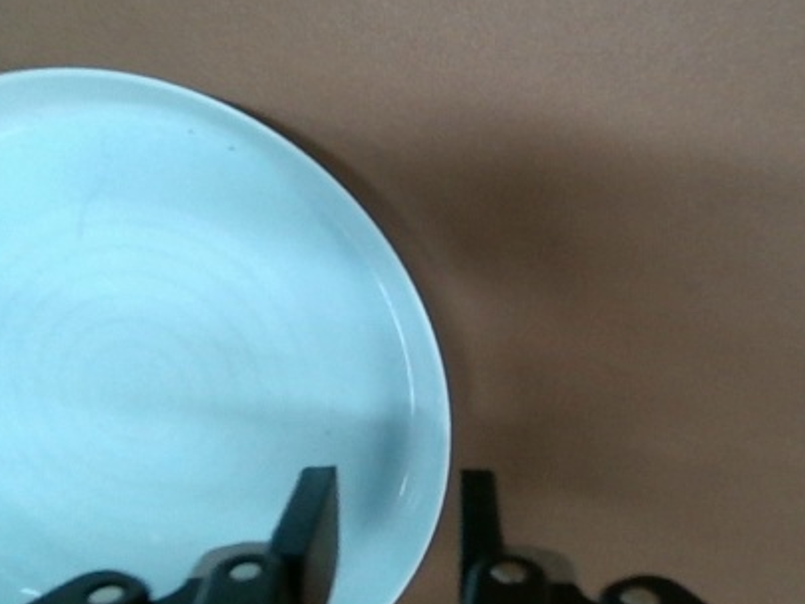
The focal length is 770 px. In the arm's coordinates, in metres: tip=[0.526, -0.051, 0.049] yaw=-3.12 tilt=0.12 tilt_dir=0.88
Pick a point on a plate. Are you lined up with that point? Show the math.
Plate: pixel (104, 310)
Spot straight below the gripper: (424, 420)
Error right in the picture ≈ -0.091 m
Error up in the picture ≈ 0.029 m
Picture right, in the arm's axes = (cos(yaw), sin(yaw)) = (cos(-3.12), sin(-3.12)) = (-1.000, -0.022)
Picture up, in the arm's axes = (-sin(yaw), cos(yaw)) = (0.022, -1.000)
Move = error right * picture right + error up * picture up = -0.091 * (-1.000, -0.022) + 0.029 * (0.022, -1.000) = (0.092, -0.027) m
Target = tip + move = (0.526, -0.051) + (0.092, -0.027) = (0.618, -0.078) m
Length of the move = sqrt(0.092^2 + (-0.027)^2) = 0.096 m
Lined up (within 0.02 m)? 0.096 >= 0.02, so no
